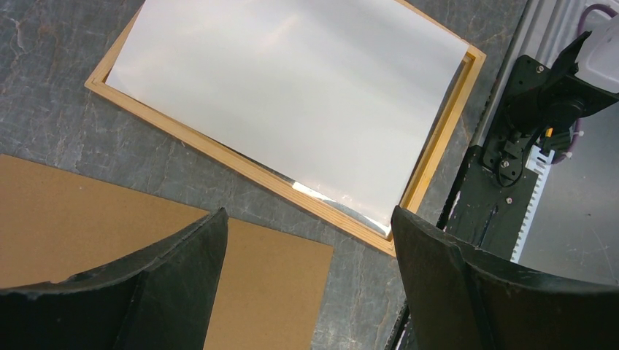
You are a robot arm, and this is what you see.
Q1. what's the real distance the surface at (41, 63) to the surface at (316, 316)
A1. It comes to 0.457 m.

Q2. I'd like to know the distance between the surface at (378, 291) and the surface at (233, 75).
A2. ~0.346 m

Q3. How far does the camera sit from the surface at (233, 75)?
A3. 0.418 m or so.

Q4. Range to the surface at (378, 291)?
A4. The surface at (378, 291) sits about 0.422 m away.

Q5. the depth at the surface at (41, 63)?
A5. About 0.378 m from the camera.

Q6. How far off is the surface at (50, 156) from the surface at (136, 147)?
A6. My estimate is 0.095 m.

